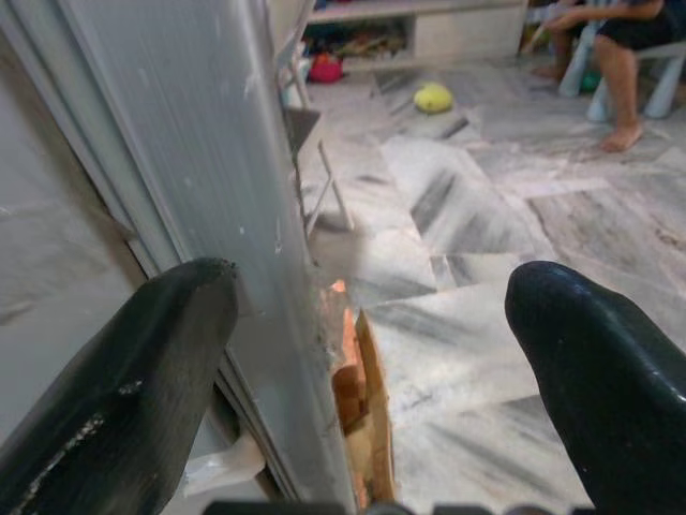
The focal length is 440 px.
### Which is farther out, the spot at pixel (249, 140) or the spot at pixel (109, 323)?
spot at pixel (249, 140)

### Say whether the spot at pixel (158, 333) is located less than 11 centimeters from the camera that shot this.
Yep.

### Looking at this photo, is the spot at pixel (553, 293) farther from the camera than the spot at pixel (538, 217)?
Nope.

